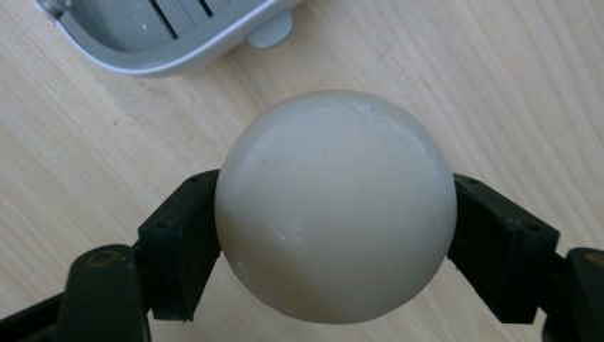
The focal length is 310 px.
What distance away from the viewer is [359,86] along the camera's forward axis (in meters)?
0.166

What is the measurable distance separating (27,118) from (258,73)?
12.4 cm

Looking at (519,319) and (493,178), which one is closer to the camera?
(519,319)

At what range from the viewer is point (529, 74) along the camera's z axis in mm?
170

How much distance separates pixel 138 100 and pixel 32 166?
0.070m

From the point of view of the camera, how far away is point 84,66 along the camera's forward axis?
0.158m

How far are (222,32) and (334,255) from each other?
9.5cm

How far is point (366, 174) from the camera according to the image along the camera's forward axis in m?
0.075

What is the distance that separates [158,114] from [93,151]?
0.042 metres

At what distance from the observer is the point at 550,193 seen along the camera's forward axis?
0.183 metres

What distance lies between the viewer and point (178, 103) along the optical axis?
6.43 inches

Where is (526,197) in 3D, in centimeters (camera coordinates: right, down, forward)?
(13.4, 1.6, 18.3)

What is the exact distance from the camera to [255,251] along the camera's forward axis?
0.081m

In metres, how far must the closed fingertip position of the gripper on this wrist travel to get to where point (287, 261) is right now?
0.038

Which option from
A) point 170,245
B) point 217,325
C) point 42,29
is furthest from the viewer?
point 217,325

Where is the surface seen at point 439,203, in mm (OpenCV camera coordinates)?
(35, 8, 78)

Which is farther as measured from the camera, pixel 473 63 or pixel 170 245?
pixel 473 63

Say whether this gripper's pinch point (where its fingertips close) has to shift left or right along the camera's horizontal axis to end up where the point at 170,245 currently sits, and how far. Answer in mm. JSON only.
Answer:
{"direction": "left", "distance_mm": 37}

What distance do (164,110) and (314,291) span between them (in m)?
0.129

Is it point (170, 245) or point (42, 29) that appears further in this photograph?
point (42, 29)

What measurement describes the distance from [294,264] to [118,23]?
0.148 meters

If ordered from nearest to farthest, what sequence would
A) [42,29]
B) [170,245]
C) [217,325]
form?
[170,245] → [42,29] → [217,325]

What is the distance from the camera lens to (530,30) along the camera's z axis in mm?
165

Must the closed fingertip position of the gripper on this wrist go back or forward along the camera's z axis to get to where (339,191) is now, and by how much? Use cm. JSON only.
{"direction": "back", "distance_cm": 3.7}

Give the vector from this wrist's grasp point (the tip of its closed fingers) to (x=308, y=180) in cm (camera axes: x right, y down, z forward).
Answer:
(-0.7, -0.4, -3.7)

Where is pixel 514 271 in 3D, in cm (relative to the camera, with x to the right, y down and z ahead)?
(4.7, 2.2, 6.8)

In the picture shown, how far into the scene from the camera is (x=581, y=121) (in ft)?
0.577
